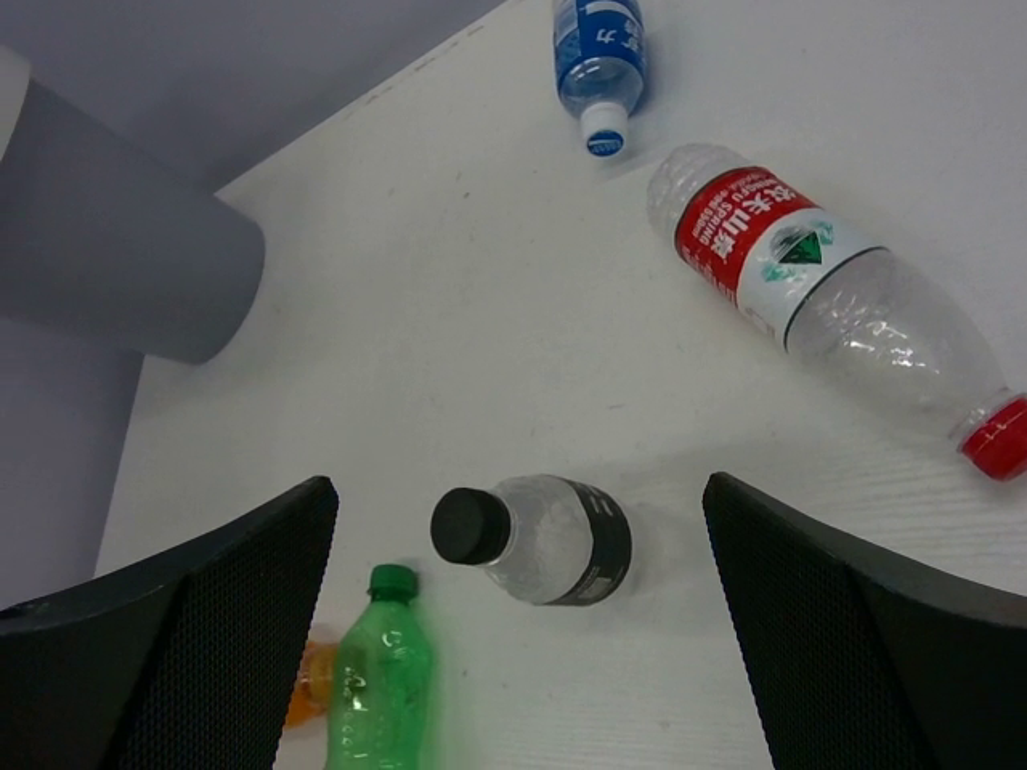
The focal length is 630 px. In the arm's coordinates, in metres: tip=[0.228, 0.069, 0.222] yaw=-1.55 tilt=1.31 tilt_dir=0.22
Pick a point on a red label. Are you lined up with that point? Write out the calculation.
Red label: at (743, 201)
Going straight down, the gripper lands at: (784, 557)
Gap right in the image ~ 0.022 m, after correcting for the viewing angle (in raw pixels, the point is left of the landing spot)
Gap up in the image ~ 0.166 m
Image right, in the arm's axes = (cos(yaw), sin(yaw)) = (cos(-1.55), sin(-1.55)) = (0.021, -1.000)
Image up, in the arm's axes = (-sin(yaw), cos(yaw)) = (1.000, 0.021)
Move = gap right * image right + gap up * image up = 0.022 * (0.021, -1.000) + 0.166 * (1.000, 0.021) = (0.166, -0.019) m
Goal = tip + move = (0.228, 0.069) + (0.166, -0.019) = (0.394, 0.050) m
Length of the move = sqrt(0.166**2 + (-0.019)**2) = 0.167 m
Lined up (within 0.02 m)? 0.167 >= 0.02, so no
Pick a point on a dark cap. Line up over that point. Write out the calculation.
Dark cap: at (472, 517)
Going straight down, the gripper lands at: (784, 557)
Gap right in the image ~ -0.085 m
Gap up in the image ~ 0.010 m
Image right, in the arm's axes = (cos(yaw), sin(yaw)) = (cos(-1.55), sin(-1.55)) = (0.021, -1.000)
Image up, in the arm's axes = (-sin(yaw), cos(yaw)) = (1.000, 0.021)
Move = gap right * image right + gap up * image up = -0.085 * (0.021, -1.000) + 0.010 * (1.000, 0.021) = (0.008, 0.085) m
Goal = tip + move = (0.228, 0.069) + (0.008, 0.085) = (0.236, 0.154) m
Length of the move = sqrt(0.008**2 + 0.085**2) = 0.085 m
Lined up already (within 0.02 m)? 0.085 >= 0.02, so no
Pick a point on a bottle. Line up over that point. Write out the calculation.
Bottle: at (854, 312)
Going straight down, the gripper lands at: (784, 557)
Gap right in the image ~ 0.059 m
Gap up in the image ~ 0.095 m
Image right, in the arm's axes = (cos(yaw), sin(yaw)) = (cos(-1.55), sin(-1.55)) = (0.021, -1.000)
Image up, in the arm's axes = (-sin(yaw), cos(yaw)) = (1.000, 0.021)
Move = gap right * image right + gap up * image up = 0.059 * (0.021, -1.000) + 0.095 * (1.000, 0.021) = (0.096, -0.057) m
Goal = tip + move = (0.228, 0.069) + (0.096, -0.057) = (0.324, 0.012) m
Length of the move = sqrt(0.096**2 + (-0.057)**2) = 0.112 m
Lined up already (within 0.02 m)? 0.112 >= 0.02, so no
